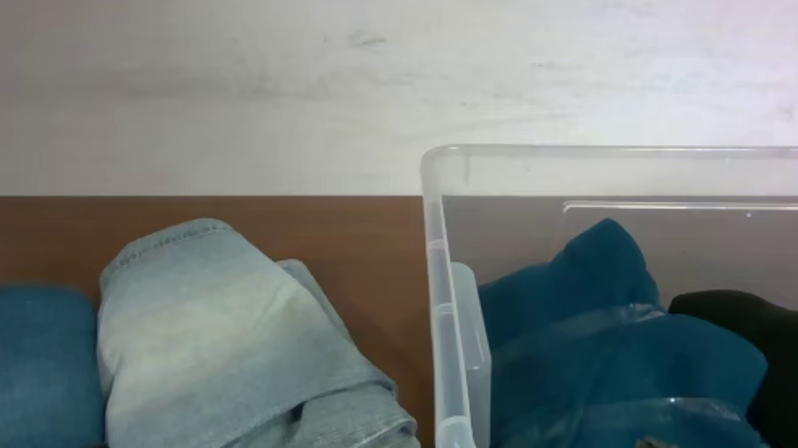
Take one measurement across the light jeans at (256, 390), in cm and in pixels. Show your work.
Real size ~ 14.9 cm
Edges: (107, 411), (381, 373)
Size in the image = sqrt((381 - 107)**2 + (411 - 373)**2) = 277 px
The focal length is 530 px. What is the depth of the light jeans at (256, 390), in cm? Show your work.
Distance from the camera = focal length * real size / size in the image = 530 * 14.9 / 277 = 28.5 cm
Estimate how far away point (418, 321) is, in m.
0.418
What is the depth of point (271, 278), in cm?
36.1
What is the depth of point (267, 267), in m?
0.374
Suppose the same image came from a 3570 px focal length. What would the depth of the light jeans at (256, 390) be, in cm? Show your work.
Distance from the camera = focal length * real size / size in the image = 3570 * 14.9 / 277 = 192.0 cm
